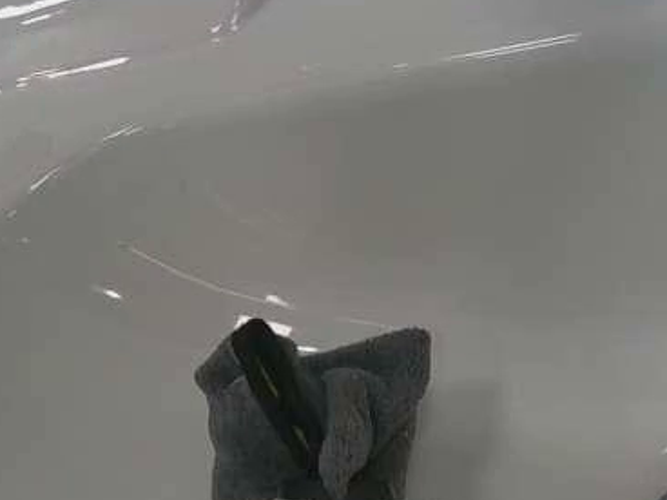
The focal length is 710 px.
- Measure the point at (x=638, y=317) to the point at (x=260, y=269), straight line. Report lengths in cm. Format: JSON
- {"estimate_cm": 13.8}
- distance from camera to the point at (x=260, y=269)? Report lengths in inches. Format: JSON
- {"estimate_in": 11.1}
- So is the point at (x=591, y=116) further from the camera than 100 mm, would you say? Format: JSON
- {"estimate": true}
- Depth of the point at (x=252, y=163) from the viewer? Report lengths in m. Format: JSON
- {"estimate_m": 0.267}
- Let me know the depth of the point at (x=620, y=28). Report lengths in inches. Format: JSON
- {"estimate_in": 7.9}
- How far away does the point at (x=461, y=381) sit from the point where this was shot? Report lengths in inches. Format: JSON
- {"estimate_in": 10.0}
